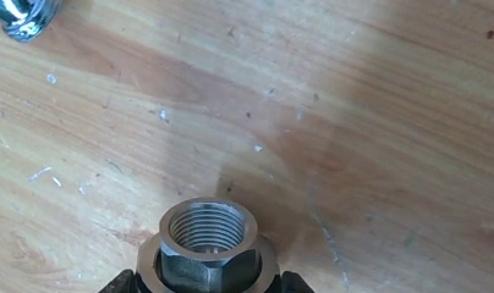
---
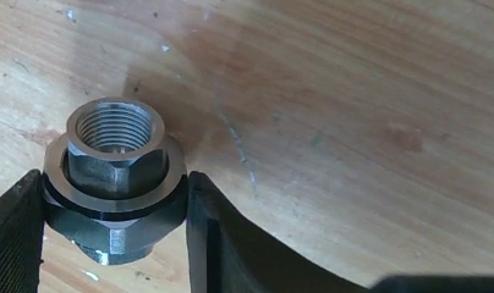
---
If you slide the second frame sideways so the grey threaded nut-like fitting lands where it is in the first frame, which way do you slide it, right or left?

right

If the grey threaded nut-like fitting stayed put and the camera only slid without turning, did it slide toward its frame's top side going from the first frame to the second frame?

no

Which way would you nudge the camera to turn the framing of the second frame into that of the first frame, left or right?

left

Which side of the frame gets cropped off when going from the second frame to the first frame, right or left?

right

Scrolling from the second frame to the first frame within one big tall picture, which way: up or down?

up

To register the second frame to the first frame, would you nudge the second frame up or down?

down

